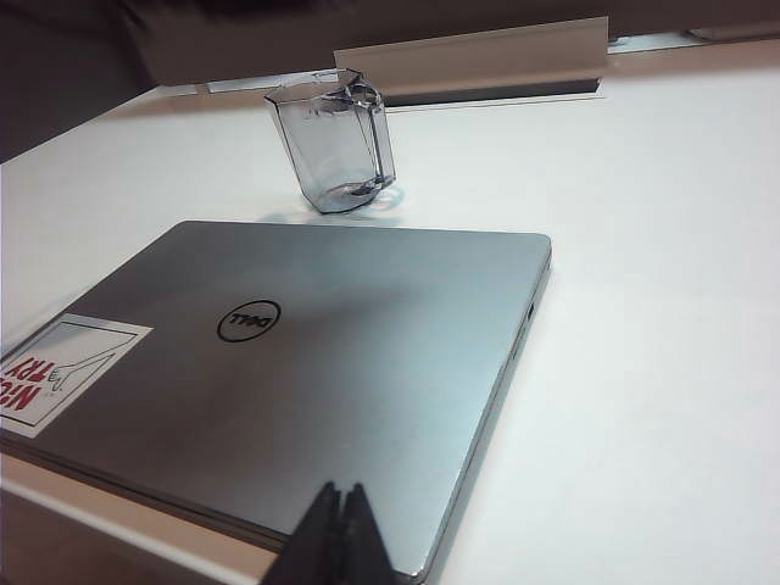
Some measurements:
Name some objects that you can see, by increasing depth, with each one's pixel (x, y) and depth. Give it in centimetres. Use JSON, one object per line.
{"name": "silver Dell laptop", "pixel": [224, 374], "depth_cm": 29.8}
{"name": "clear glass mug", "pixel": [332, 127], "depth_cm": 43.6}

